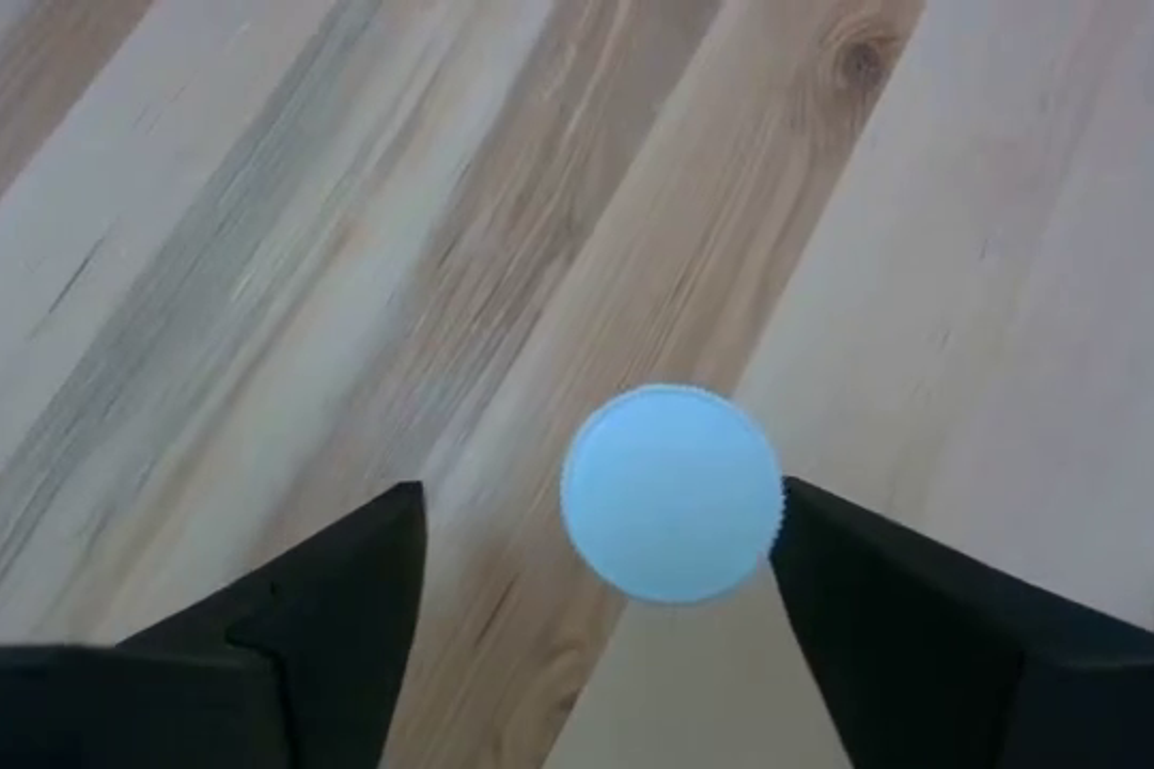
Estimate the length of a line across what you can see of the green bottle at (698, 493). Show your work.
True size ≈ 2.7 cm
Edges: (560, 493), (783, 493)
Size in pixels = 783 − 560 = 223 px
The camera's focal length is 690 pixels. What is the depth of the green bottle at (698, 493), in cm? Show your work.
Depth = focal length × true size / size in pixels = 690 × 2.7 / 223 = 8.4 cm
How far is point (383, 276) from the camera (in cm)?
15.8
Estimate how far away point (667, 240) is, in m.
0.156
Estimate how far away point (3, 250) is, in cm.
16.4
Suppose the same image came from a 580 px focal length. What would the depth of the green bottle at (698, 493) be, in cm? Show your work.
Depth = focal length × true size / size in pixels = 580 × 2.7 / 223 = 7.0 cm
